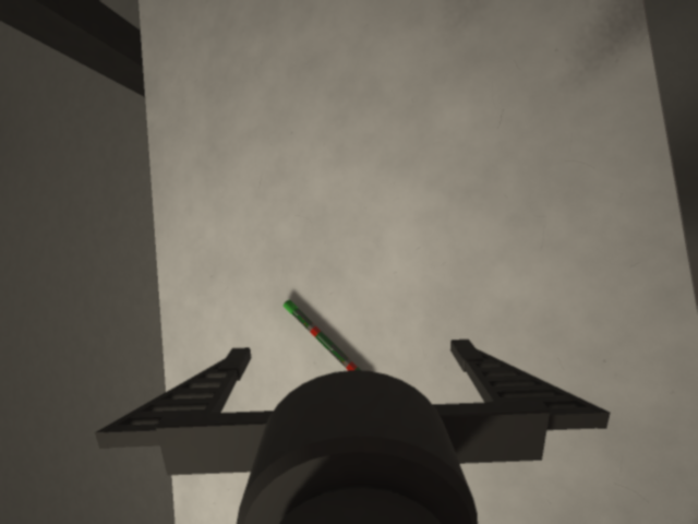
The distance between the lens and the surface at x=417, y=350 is 29.5 centimetres.
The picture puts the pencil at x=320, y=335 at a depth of 32.1 centimetres.
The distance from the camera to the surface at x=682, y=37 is 80.4 centimetres.
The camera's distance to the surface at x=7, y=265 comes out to 195.8 centimetres.
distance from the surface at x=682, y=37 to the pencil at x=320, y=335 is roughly 121.8 centimetres
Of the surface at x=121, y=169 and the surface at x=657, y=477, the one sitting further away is the surface at x=121, y=169.
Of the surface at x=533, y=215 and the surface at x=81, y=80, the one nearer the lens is the surface at x=533, y=215.
